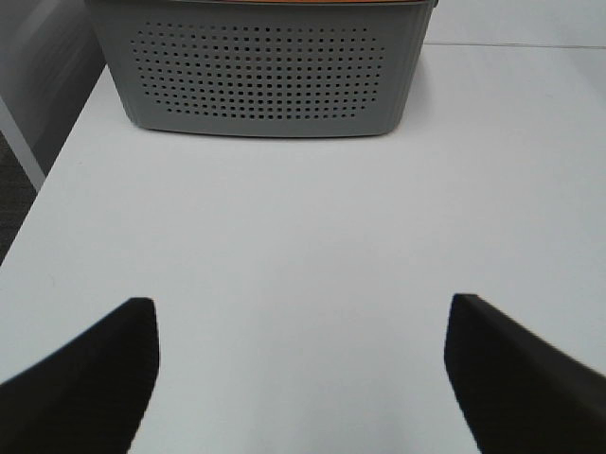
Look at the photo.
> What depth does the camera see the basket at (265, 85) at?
Around 48 cm.
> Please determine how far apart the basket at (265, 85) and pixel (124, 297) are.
My estimate is 25 cm.
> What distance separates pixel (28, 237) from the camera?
Approximately 44 cm.
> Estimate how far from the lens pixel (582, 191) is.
Pixel (582, 191) sits about 51 cm away.
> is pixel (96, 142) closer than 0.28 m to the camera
No
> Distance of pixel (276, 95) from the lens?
It's 49 cm away.
